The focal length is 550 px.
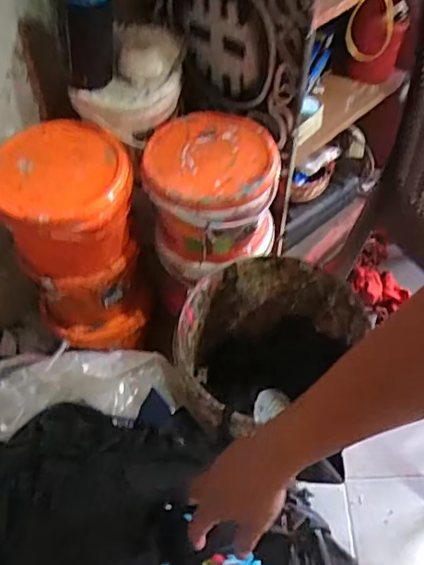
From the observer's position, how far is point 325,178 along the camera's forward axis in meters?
1.24

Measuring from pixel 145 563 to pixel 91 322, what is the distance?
51.1cm

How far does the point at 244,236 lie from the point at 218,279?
87 mm

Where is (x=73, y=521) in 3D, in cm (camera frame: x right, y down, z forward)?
(-17.7, 30.4, 72.4)

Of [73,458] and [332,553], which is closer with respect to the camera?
[73,458]

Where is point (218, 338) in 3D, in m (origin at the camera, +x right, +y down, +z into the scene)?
(0.014, 0.108, 1.071)

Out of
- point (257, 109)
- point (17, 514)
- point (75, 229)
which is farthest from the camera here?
point (257, 109)

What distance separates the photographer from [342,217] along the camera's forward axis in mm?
1328

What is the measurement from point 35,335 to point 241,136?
69.3 cm

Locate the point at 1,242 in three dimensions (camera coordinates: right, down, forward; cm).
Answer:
(-39.7, -7.6, 105.0)

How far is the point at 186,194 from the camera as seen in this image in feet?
2.76

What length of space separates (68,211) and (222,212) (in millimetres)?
229

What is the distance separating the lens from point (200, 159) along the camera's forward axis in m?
0.88

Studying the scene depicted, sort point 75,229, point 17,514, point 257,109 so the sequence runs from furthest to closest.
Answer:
1. point 257,109
2. point 75,229
3. point 17,514

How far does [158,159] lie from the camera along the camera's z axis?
0.87 metres

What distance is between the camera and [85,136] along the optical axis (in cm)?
89.0

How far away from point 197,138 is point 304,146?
1.039 ft

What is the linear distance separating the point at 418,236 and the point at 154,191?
434mm

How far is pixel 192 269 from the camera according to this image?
976mm

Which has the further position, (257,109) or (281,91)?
(257,109)

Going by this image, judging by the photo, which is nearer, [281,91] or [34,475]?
[34,475]

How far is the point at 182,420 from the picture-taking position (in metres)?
0.83

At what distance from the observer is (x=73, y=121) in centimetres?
90.4
